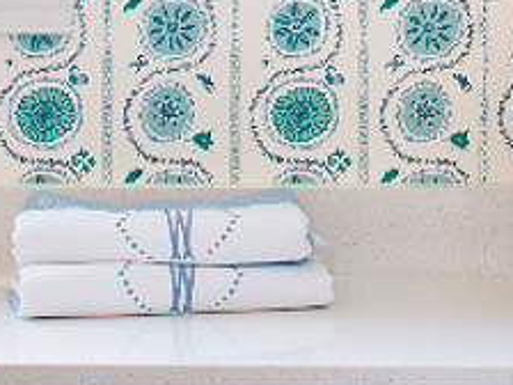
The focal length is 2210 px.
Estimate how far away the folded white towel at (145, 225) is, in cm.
254.7
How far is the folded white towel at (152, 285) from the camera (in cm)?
251.6
